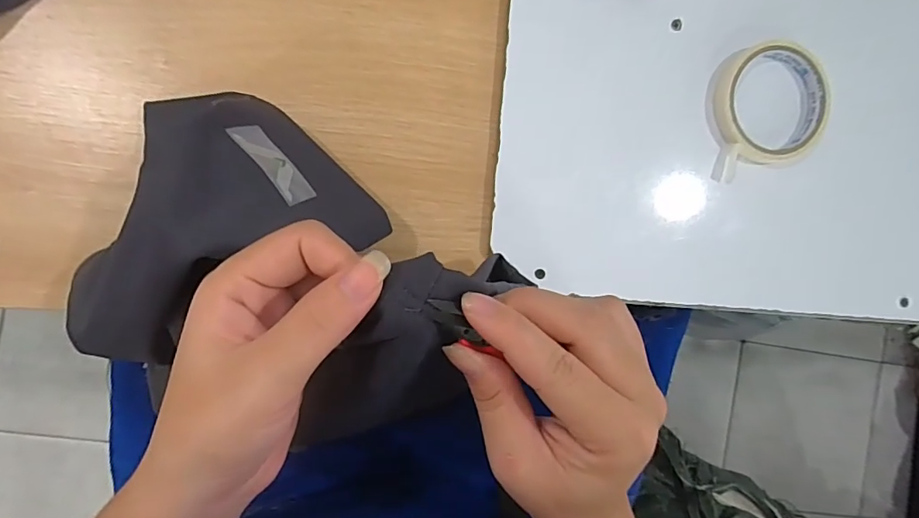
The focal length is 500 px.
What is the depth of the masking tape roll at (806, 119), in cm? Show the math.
Edge pixels: (767, 41), (767, 164)
True size ≈ 9.6 cm
Size in the image = 164 - 41 = 123 px
Distance from the camera = focal length * true size / size in the image = 500 * 9.6 / 123 = 39.0 cm
